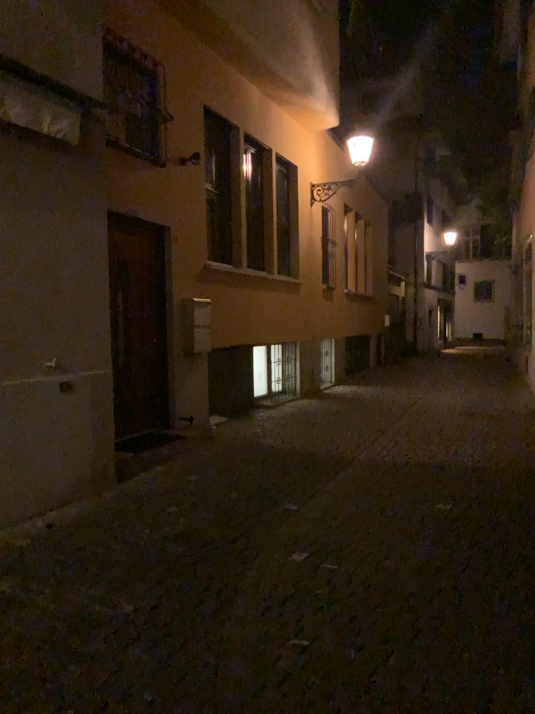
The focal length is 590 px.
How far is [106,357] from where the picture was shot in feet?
16.3

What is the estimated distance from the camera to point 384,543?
3.75m

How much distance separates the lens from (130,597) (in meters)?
3.08

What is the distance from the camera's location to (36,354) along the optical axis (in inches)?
166

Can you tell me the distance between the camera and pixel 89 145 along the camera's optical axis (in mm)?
4617

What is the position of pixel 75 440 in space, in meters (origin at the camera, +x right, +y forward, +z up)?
(-1.48, 4.59, -0.71)

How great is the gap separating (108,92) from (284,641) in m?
4.36

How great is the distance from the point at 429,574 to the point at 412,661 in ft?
2.70

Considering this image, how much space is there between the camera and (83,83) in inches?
179

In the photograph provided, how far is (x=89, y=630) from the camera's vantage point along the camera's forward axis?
9.07ft

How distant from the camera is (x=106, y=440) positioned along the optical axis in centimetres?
497

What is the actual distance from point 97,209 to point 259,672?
366 cm

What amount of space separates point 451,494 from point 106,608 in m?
2.83

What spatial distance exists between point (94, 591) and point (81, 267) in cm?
250

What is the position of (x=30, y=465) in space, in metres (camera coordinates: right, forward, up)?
(-1.67, 4.19, -0.83)

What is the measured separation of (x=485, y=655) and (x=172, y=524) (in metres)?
2.24

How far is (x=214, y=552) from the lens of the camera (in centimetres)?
368

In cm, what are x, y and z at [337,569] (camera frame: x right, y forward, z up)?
(41, 343, -127)
